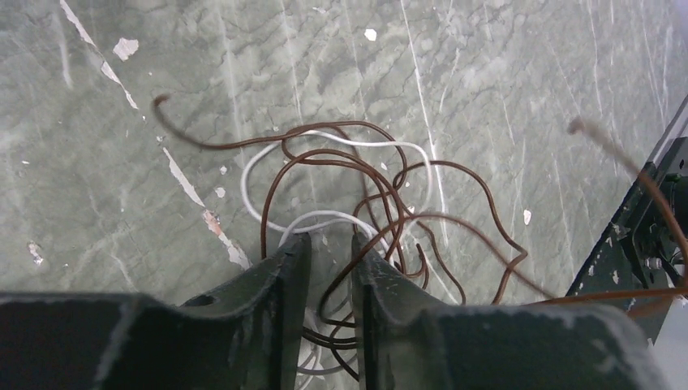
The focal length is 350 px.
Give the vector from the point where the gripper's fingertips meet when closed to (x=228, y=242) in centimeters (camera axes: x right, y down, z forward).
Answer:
(-3.9, 0.0, -1.2)

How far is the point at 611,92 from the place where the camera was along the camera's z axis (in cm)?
32.2

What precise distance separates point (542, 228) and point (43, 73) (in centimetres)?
28.2

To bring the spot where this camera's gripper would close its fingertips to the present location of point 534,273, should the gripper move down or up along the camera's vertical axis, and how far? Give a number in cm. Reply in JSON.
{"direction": "down", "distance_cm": 3.5}

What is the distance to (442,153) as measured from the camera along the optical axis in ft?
0.660

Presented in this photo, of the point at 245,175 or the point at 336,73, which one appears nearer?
the point at 245,175

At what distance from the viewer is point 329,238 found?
160 millimetres

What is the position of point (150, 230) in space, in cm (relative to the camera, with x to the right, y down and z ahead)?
(-6.8, 1.2, 12.3)

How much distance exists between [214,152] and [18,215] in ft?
0.204

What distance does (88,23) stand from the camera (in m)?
0.118

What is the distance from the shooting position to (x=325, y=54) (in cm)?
16.6

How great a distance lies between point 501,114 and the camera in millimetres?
233

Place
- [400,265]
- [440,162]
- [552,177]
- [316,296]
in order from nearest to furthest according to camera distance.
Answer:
[316,296] → [400,265] → [440,162] → [552,177]

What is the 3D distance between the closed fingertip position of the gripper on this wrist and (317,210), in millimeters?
15

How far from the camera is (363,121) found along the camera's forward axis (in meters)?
0.174

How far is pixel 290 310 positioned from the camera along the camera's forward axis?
4.38 inches

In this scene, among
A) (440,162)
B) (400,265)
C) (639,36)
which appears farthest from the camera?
(639,36)

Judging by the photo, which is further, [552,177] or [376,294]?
[552,177]

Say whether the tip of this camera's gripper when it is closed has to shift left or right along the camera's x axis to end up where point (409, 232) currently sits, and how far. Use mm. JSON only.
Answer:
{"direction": "right", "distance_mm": 41}

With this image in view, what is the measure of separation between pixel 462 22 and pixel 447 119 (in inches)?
2.64

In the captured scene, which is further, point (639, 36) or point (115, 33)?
point (639, 36)

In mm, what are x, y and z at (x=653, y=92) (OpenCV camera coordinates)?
(337, -114, 376)

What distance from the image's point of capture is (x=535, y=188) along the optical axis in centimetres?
24.7

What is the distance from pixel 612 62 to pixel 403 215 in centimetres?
29.8

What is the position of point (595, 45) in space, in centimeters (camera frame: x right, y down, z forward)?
(22.7, -13.7, 31.1)

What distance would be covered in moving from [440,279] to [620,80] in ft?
0.987

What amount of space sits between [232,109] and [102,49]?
0.047 meters
